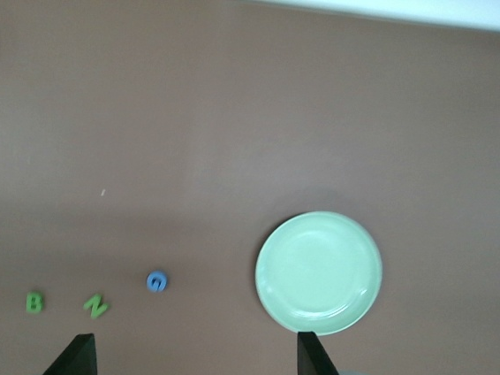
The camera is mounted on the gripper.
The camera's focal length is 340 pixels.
How far does the pale green plate at (318, 271) sit to either side of the jaws? It may not be in the frame, in which case answer "NOT_FOUND".
0.177 m right, roughly.
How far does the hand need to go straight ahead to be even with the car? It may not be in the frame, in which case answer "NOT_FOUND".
NOT_FOUND
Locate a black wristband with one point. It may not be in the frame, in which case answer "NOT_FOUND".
NOT_FOUND
